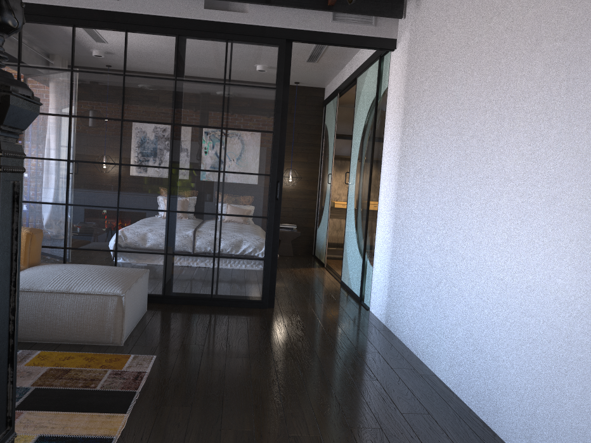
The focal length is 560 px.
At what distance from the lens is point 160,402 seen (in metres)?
2.75

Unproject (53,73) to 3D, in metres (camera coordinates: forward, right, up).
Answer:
(4.71, -2.02, 1.24)

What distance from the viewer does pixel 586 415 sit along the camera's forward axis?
2.02 metres

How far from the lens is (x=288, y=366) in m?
3.45

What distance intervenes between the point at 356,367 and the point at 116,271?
6.23ft

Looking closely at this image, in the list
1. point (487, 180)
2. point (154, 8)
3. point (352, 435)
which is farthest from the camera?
point (154, 8)

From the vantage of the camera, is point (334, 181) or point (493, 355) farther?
point (334, 181)

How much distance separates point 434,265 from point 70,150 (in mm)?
3148

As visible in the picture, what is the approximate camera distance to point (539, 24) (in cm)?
254

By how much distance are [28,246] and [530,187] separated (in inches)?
140

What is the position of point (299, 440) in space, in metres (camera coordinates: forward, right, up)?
(2.46, 0.02, -0.96)

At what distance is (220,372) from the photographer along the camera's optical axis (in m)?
3.25

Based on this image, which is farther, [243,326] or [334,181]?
[334,181]

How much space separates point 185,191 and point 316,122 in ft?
15.3

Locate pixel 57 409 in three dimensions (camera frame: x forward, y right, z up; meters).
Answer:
(2.57, -1.10, -0.86)

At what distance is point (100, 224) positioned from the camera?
4.83m

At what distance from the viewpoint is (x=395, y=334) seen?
14.5 ft

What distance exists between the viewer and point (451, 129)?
11.5 feet

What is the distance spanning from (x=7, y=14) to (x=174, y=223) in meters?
3.77

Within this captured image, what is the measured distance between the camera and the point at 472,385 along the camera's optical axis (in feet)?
9.77

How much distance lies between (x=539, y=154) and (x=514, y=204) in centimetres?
29

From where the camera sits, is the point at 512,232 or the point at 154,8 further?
the point at 154,8

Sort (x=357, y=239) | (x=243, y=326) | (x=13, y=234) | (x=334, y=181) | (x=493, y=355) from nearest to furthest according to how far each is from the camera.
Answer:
1. (x=13, y=234)
2. (x=493, y=355)
3. (x=243, y=326)
4. (x=357, y=239)
5. (x=334, y=181)
